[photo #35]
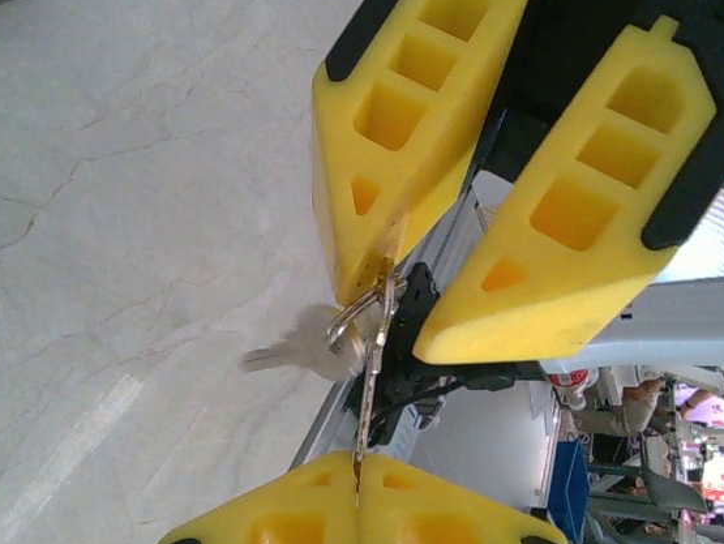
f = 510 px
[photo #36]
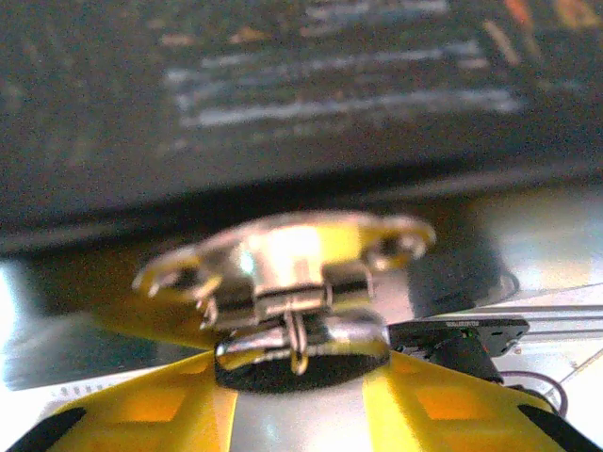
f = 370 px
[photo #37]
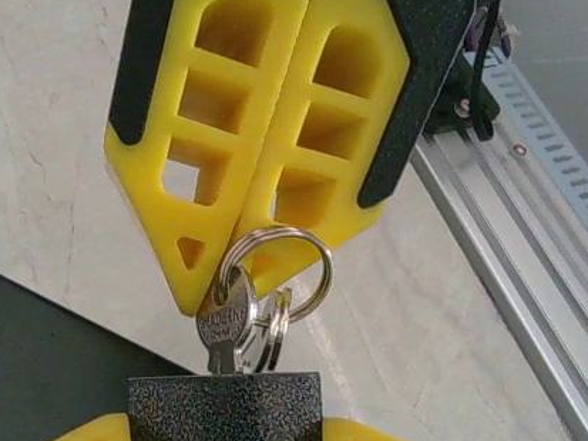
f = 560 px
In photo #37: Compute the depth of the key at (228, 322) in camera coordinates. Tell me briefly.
Depth: 10.0 cm.

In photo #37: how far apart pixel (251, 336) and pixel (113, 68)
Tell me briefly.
Around 32.9 cm.

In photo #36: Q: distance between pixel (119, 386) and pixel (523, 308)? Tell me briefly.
Around 48.0 cm, point to point.

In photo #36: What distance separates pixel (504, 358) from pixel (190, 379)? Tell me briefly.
Looks like 56.4 cm.

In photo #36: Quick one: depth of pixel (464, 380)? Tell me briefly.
7.1 cm, roughly.

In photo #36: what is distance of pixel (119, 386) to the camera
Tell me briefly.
Pixel (119, 386) sits about 7.0 cm away.

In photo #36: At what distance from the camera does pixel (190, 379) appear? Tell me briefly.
Somewhere near 7.3 cm.

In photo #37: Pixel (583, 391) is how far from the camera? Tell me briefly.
That's 34.3 cm.

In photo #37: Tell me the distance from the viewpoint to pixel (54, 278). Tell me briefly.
29.2 cm, roughly.

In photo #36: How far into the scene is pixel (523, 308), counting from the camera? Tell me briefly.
Roughly 43.6 cm.

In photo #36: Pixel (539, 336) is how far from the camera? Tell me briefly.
49.3 cm, roughly.

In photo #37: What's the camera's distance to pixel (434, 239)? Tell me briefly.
37.7 cm, roughly.

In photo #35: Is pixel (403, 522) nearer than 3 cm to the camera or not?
no

